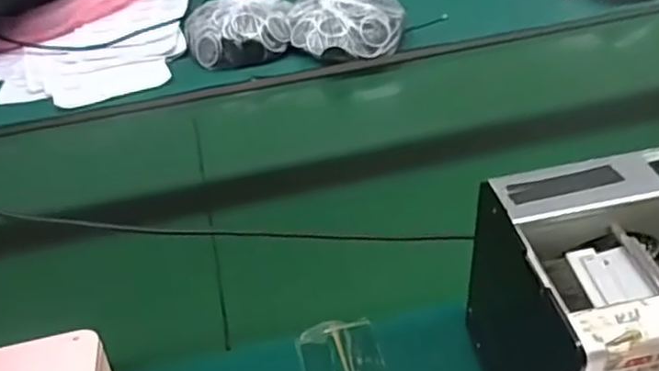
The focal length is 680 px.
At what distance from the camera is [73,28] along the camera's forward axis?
3.127 ft

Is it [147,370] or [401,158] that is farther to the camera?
[401,158]

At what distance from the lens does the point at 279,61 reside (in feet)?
2.775

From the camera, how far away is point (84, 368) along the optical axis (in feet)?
1.390

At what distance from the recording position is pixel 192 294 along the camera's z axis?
1.824 ft

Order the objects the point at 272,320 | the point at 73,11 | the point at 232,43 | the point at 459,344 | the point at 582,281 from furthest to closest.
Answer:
the point at 73,11 → the point at 232,43 → the point at 272,320 → the point at 459,344 → the point at 582,281

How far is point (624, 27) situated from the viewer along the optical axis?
951mm

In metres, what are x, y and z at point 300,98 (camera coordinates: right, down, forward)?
(-0.037, -0.110, 0.857)

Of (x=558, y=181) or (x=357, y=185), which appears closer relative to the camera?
(x=558, y=181)

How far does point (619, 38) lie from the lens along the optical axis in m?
0.953

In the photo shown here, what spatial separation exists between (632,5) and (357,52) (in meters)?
0.380

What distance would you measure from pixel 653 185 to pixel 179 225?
15.76 inches

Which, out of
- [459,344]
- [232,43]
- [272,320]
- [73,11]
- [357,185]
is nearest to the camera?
[459,344]

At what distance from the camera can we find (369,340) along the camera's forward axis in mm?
487

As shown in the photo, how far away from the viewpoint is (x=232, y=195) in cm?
67.0

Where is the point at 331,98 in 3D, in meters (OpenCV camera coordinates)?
(0.002, -0.111, 0.867)

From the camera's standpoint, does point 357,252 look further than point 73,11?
No

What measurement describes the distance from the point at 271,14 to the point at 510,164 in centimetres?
35.3

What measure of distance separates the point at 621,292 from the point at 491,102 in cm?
59.3

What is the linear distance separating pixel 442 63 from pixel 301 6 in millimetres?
197

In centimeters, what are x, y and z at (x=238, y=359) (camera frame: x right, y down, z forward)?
(-6.7, 12.8, 49.6)

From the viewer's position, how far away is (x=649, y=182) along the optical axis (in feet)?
1.231

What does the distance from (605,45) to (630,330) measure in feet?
2.301
